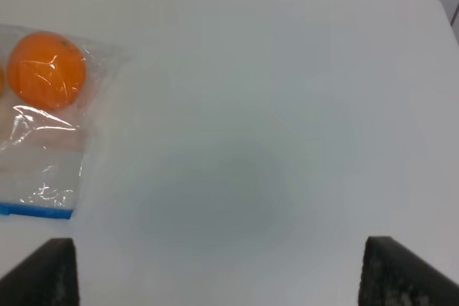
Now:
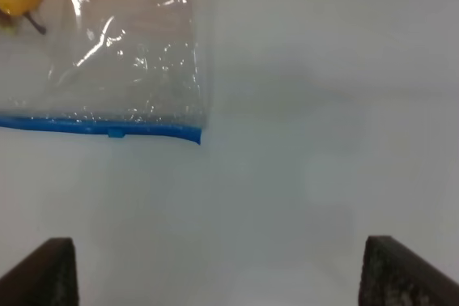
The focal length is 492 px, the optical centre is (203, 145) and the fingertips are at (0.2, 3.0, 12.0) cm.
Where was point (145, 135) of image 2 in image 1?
[25, 213]
